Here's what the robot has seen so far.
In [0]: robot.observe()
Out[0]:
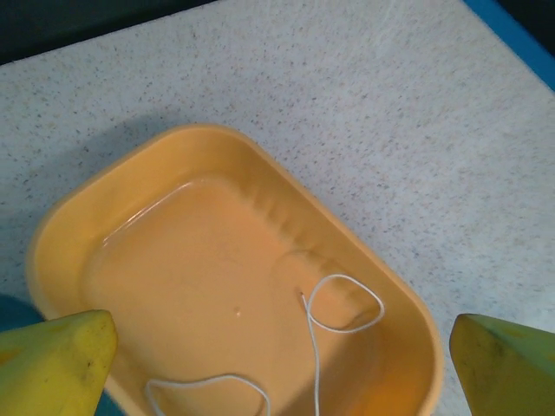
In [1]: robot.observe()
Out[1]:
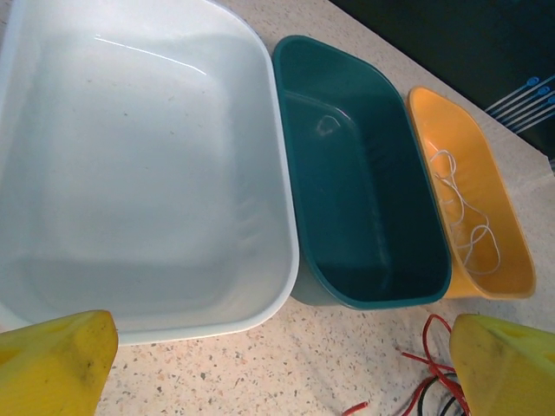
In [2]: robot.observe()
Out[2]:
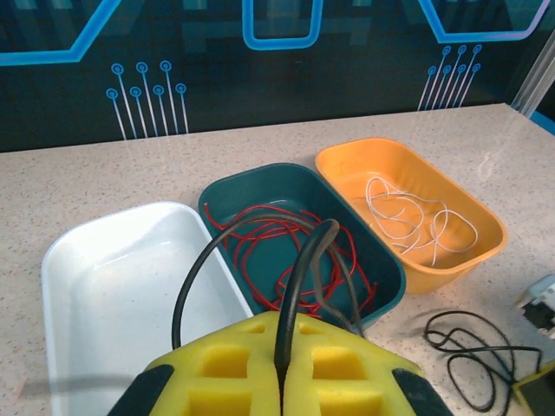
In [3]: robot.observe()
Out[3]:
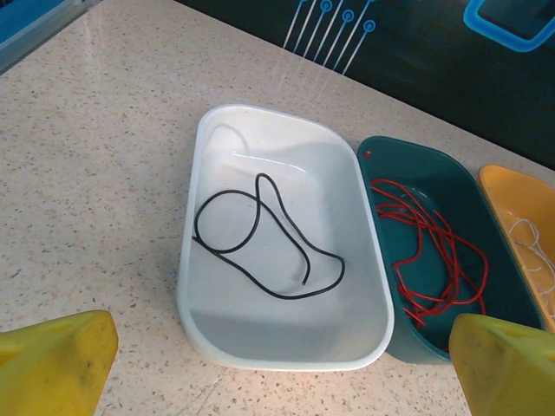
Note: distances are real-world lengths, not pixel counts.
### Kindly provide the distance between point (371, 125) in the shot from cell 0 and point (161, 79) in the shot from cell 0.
In the real scene, point (371, 125) in the shot from cell 0 and point (161, 79) in the shot from cell 0 are separated by 8.5 inches, point to point.

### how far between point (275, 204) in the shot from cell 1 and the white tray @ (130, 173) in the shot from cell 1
The segment joining point (275, 204) in the shot from cell 1 and the white tray @ (130, 173) in the shot from cell 1 has a length of 4.2 inches.

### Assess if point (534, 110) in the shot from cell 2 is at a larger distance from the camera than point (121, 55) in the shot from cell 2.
Yes.

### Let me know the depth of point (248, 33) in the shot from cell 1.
The z-distance from the camera to point (248, 33) in the shot from cell 1 is 10.6 inches.

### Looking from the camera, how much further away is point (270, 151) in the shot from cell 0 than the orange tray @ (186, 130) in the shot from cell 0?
Point (270, 151) in the shot from cell 0 is farther from the camera than the orange tray @ (186, 130) in the shot from cell 0 by 3.3 inches.

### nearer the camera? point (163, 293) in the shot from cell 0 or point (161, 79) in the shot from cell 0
Measured from the camera, the closer of point (163, 293) in the shot from cell 0 and point (161, 79) in the shot from cell 0 is point (163, 293) in the shot from cell 0.

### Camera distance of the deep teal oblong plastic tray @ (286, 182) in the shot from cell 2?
Relative to the camera, the deep teal oblong plastic tray @ (286, 182) in the shot from cell 2 sits at a depth of 18.8 inches.

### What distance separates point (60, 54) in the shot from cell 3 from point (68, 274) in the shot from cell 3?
The real-world distance between point (60, 54) in the shot from cell 3 and point (68, 274) in the shot from cell 3 is approximately 10.8 inches.

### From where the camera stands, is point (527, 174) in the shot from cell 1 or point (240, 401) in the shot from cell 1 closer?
Of point (527, 174) in the shot from cell 1 and point (240, 401) in the shot from cell 1, the lower depth value goes to point (240, 401) in the shot from cell 1.

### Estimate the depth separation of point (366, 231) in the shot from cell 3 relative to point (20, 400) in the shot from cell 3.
The depth offset of point (366, 231) in the shot from cell 3 relative to point (20, 400) in the shot from cell 3 is 9.5 inches.

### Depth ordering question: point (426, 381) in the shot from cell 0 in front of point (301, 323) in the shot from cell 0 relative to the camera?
Yes.

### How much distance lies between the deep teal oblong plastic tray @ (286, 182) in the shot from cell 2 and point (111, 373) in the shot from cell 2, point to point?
Measured in 3D, the distance from the deep teal oblong plastic tray @ (286, 182) in the shot from cell 2 to point (111, 373) in the shot from cell 2 is 12.0 inches.

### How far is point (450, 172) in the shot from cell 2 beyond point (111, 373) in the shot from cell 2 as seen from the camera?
The depth of point (450, 172) in the shot from cell 2 exceeds that of point (111, 373) in the shot from cell 2 by 10.3 inches.

